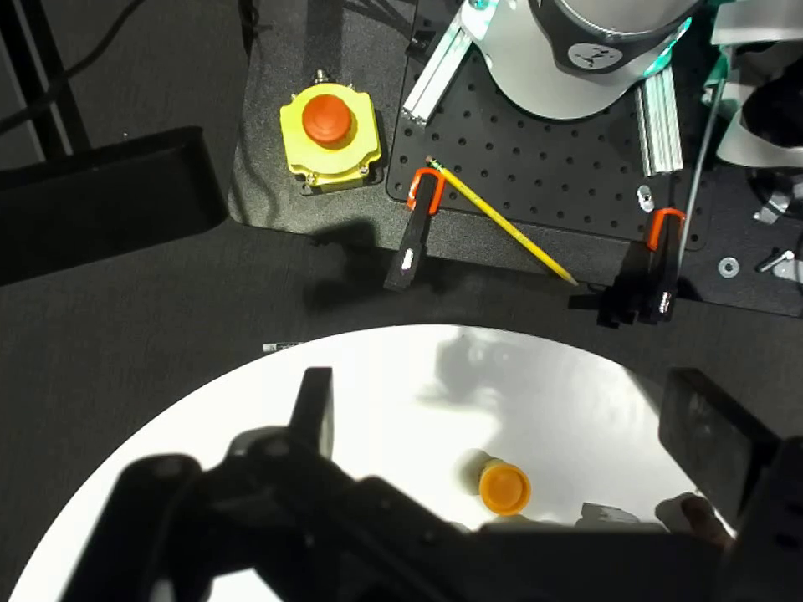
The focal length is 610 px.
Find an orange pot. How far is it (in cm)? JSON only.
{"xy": [505, 487], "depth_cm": 61.3}
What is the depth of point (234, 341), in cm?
151.8
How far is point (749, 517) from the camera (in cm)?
9.0
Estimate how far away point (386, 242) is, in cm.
61.1
